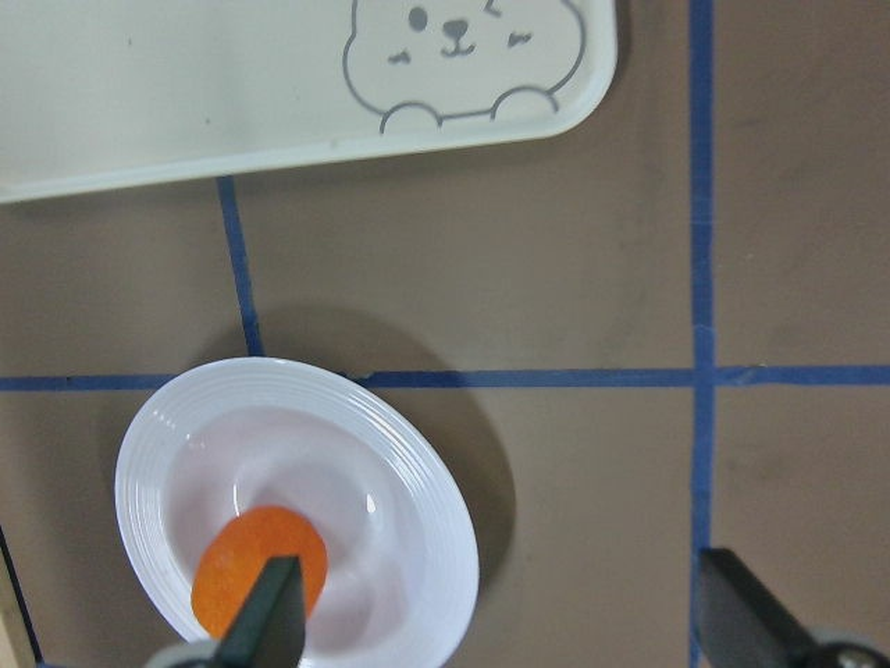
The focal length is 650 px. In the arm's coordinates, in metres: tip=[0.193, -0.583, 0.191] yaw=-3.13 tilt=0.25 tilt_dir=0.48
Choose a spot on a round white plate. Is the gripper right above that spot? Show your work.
Round white plate: pixel (239, 434)
Where the gripper would land: (550, 365)
Offset right in the image ~ -0.177 m
Offset up in the image ~ -0.044 m
Image right, in the arm's axes = (cos(yaw), sin(yaw)) = (cos(-3.13), sin(-3.13)) = (-1.000, -0.012)
Image up, in the arm's axes = (-sin(yaw), cos(yaw)) = (0.012, -1.000)
Move = offset right * image right + offset up * image up = -0.177 * (-1.000, -0.012) + (-0.044) * (0.012, -1.000) = (0.176, 0.046) m
New position = tip + move = (0.193, -0.583) + (0.176, 0.046) = (0.369, -0.537) m
Length of the move = sqrt(0.176**2 + 0.046**2) = 0.182 m
Lined up (within 0.02 m)? 0.182 >= 0.02, so no
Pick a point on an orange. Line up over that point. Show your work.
Orange: pixel (267, 532)
Where the gripper would land: (550, 365)
Offset right in the image ~ -0.152 m
Offset up in the image ~ -0.092 m
Image right, in the arm's axes = (cos(yaw), sin(yaw)) = (cos(-3.13), sin(-3.13)) = (-1.000, -0.012)
Image up, in the arm's axes = (-sin(yaw), cos(yaw)) = (0.012, -1.000)
Move = offset right * image right + offset up * image up = -0.152 * (-1.000, -0.012) + (-0.092) * (0.012, -1.000) = (0.151, 0.094) m
New position = tip + move = (0.193, -0.583) + (0.151, 0.094) = (0.344, -0.489) m
Length of the move = sqrt(0.151**2 + 0.094**2) = 0.178 m
Lined up before the move (within 0.02 m)? 0.178 >= 0.02, so no
